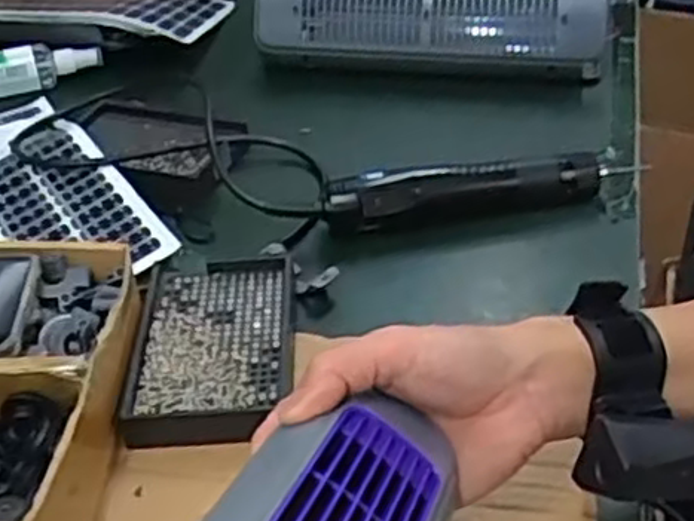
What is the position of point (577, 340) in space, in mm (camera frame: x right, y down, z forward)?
(103, 36, 415)

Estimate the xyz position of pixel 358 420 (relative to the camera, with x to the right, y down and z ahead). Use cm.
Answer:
(0.5, 6.6, 38.5)

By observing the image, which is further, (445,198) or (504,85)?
(504,85)

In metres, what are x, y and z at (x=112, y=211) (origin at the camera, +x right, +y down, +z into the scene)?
(-0.167, -0.035, 0.663)

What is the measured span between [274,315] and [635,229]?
0.26 m

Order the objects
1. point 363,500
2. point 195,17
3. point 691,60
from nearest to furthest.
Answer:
point 363,500 < point 195,17 < point 691,60

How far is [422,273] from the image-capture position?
61.0cm

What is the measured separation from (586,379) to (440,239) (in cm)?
25.3

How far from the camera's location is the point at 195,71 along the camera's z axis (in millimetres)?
833

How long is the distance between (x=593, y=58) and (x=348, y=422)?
51.8 centimetres

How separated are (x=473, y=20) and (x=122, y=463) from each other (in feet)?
1.67

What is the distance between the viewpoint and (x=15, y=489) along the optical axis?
0.44 m

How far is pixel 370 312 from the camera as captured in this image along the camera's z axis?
0.58 metres

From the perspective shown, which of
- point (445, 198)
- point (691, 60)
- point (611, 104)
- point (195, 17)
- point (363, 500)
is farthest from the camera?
point (691, 60)

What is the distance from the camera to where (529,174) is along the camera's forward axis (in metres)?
0.65

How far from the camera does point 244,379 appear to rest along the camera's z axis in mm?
519

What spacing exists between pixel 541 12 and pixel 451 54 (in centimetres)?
8.6

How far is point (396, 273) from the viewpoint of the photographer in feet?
2.00

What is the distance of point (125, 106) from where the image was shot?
792mm

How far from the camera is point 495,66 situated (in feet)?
2.68

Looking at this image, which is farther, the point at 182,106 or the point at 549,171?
the point at 182,106

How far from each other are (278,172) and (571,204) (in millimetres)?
225

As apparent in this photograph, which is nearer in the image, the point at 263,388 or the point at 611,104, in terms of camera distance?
the point at 263,388
